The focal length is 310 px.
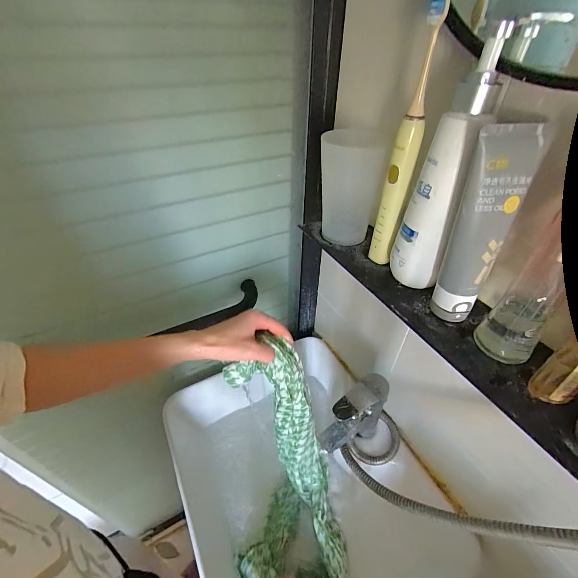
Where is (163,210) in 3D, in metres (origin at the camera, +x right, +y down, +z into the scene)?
(-0.162, -0.101, 0.399)

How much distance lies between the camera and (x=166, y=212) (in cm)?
40.2

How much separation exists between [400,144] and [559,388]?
23.1 cm

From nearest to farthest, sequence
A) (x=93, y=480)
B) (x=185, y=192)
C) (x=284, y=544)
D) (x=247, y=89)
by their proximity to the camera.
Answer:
(x=247, y=89) → (x=185, y=192) → (x=284, y=544) → (x=93, y=480)

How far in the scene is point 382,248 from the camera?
0.354 meters

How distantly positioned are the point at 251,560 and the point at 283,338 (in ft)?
1.148

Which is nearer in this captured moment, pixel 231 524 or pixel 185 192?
pixel 185 192

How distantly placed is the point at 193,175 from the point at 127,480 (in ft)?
2.188

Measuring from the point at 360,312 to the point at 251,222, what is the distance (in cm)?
24.1

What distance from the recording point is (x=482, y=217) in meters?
0.238

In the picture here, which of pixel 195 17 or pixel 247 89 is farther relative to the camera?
pixel 247 89

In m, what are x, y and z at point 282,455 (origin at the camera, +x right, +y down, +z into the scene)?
(-0.010, 0.269, 0.500)

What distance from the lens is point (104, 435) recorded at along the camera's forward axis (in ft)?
2.141

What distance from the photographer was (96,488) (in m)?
0.653

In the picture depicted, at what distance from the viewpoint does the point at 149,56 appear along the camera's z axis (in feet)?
0.921

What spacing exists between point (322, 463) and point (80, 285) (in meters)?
0.470

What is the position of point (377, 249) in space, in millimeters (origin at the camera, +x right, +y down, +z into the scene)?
(102, -46, 357)

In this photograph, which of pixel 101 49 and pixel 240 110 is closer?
pixel 101 49

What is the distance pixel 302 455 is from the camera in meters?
0.501

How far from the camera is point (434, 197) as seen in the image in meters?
0.264

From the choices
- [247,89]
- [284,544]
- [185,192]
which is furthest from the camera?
[284,544]

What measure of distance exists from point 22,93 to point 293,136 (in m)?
0.279

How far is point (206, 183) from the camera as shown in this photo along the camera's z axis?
40.2cm
